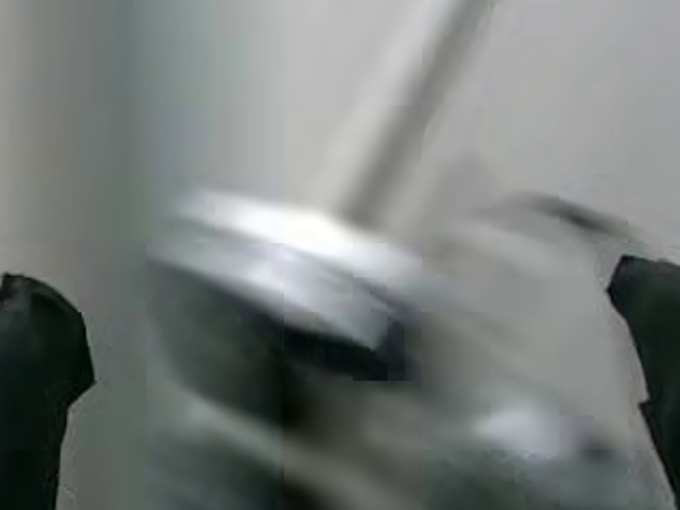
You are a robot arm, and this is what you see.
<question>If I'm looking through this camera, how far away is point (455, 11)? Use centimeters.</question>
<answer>approx. 47.0cm</answer>
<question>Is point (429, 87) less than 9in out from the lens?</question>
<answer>no</answer>
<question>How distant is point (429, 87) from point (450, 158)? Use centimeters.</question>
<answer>approx. 12.4cm</answer>
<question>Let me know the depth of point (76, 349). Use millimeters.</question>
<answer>approx. 103mm</answer>
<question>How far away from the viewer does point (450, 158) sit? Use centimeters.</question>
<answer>approx. 59.3cm</answer>
